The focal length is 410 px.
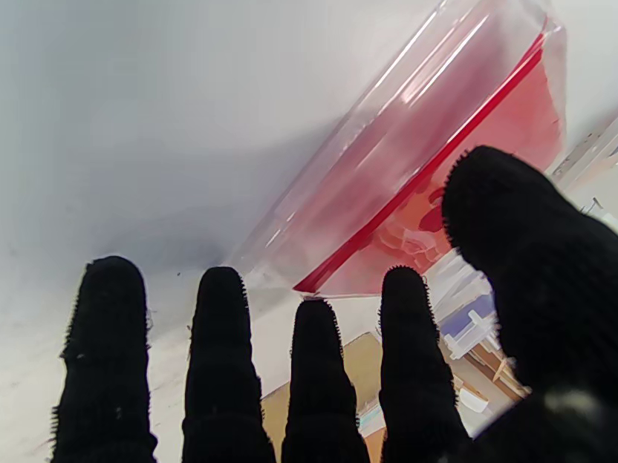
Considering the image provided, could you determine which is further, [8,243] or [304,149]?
[304,149]

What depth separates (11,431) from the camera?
0.155 m

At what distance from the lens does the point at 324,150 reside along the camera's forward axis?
143 millimetres

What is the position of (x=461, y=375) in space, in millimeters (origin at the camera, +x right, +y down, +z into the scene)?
(283, 266, 732)

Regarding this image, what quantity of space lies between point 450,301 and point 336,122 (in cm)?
44.9

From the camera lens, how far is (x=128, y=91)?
0.294 feet

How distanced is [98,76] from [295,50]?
0.154 feet

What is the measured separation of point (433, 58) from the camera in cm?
14.0

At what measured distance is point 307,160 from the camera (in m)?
0.141

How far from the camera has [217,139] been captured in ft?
0.369

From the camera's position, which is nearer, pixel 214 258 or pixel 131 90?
pixel 131 90

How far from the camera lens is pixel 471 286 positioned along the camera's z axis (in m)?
0.512

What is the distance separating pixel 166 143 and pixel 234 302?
5.4cm

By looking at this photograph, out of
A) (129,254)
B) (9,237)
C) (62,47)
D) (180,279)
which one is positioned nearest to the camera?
(62,47)

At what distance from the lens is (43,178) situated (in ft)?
0.304

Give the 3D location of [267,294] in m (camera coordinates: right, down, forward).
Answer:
(-0.020, 0.031, 0.201)

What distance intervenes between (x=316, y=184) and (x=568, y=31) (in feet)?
0.475

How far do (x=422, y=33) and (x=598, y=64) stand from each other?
18.4cm

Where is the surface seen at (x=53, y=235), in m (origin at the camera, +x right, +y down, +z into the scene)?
(-0.063, 0.001, 0.105)

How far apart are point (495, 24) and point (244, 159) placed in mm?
105

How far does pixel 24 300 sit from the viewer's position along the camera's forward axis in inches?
4.48

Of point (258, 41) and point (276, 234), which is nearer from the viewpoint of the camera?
point (258, 41)

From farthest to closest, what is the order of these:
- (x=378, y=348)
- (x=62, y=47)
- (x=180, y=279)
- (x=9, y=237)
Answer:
(x=378, y=348) → (x=180, y=279) → (x=9, y=237) → (x=62, y=47)
